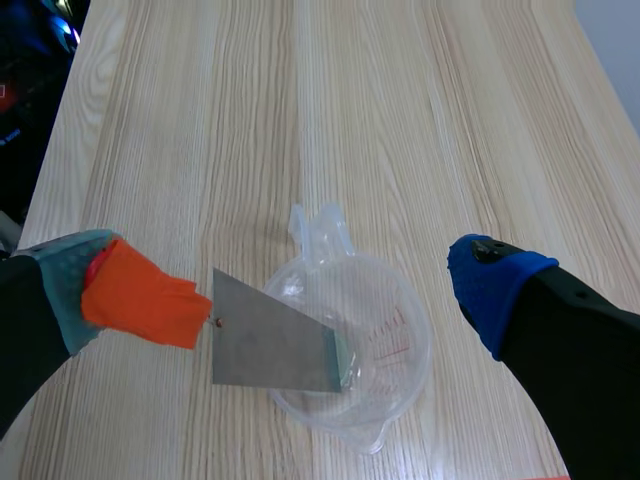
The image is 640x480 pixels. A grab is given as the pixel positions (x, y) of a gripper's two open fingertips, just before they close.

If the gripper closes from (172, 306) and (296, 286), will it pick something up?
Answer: No

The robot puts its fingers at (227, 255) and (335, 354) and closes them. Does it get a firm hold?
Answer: No

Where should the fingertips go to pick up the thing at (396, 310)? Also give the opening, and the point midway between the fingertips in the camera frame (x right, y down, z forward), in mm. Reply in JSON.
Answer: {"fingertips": [[260, 264], [346, 343]], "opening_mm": 64, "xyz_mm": [-13, 36, 214]}

